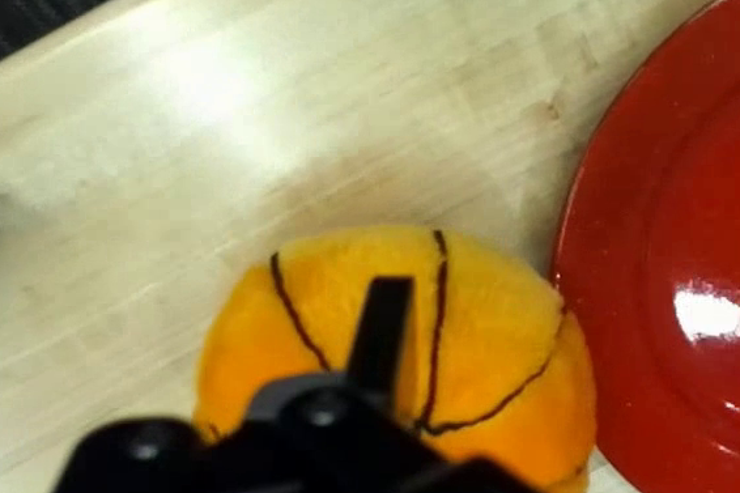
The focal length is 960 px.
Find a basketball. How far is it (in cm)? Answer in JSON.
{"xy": [506, 326], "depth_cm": 29.8}
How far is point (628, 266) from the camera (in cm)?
37.3
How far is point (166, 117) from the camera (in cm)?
34.9
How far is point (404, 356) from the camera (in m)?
0.139
